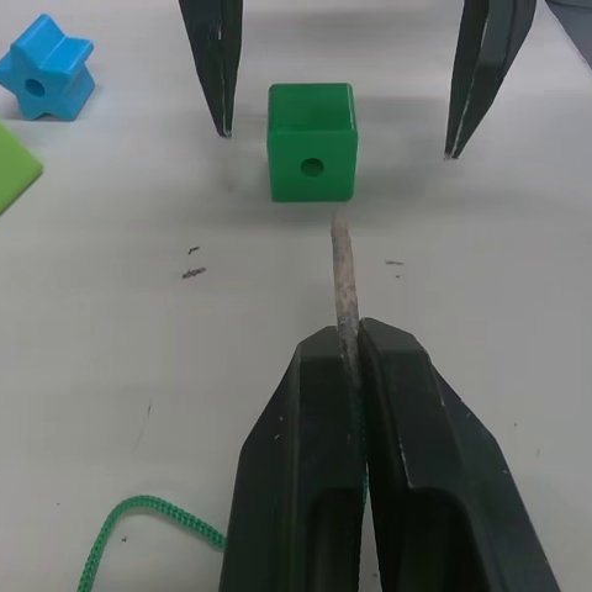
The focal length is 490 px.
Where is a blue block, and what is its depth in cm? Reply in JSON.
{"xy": [42, 80], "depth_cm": 19.0}
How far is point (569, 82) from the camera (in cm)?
21.7
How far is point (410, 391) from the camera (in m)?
0.07
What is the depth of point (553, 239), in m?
0.16
